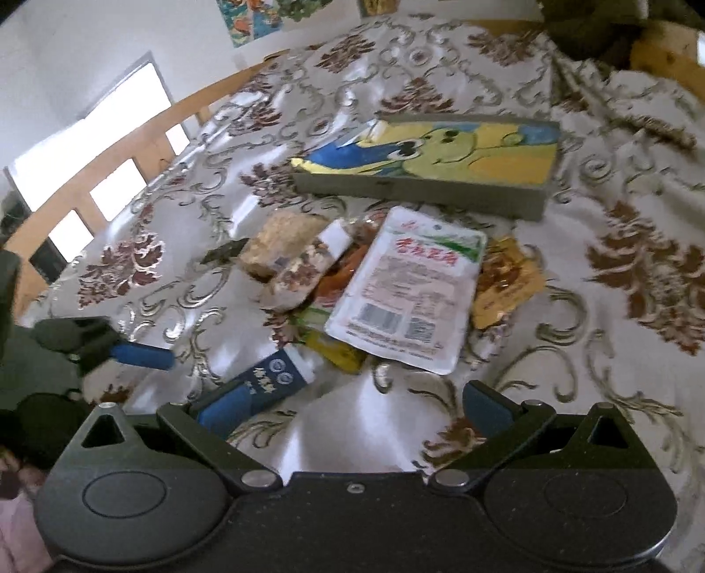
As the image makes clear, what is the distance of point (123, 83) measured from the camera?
115.4cm

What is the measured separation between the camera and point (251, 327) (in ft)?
0.949

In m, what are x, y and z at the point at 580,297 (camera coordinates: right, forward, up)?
(0.183, 0.225, 0.005)

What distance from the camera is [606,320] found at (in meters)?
0.204

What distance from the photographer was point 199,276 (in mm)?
359

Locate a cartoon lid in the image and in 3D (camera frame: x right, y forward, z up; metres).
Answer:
[435, 159], at (0.116, 0.442, 0.212)

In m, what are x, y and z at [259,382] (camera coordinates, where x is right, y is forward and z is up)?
(-0.080, 0.256, -0.064)

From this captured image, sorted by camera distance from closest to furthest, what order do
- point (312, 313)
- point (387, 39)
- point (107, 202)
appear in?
point (312, 313) → point (107, 202) → point (387, 39)

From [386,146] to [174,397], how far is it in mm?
500

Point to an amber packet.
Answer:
(505, 282)

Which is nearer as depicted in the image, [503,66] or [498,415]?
[498,415]

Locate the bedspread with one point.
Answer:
(617,352)

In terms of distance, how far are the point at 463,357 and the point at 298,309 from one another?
15.2 centimetres

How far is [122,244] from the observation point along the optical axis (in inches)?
16.76

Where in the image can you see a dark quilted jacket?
(591, 26)

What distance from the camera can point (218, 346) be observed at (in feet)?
0.905

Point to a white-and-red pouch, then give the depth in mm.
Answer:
(409,290), 265 mm

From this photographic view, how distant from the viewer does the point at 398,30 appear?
2.072 feet

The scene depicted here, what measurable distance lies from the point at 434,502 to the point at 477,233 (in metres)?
0.291

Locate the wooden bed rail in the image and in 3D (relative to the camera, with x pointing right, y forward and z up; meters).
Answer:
[110,149], at (-0.517, 0.488, 0.324)

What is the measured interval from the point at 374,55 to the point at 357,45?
0.081m

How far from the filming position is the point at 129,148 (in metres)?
0.534

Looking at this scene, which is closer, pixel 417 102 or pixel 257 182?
pixel 257 182
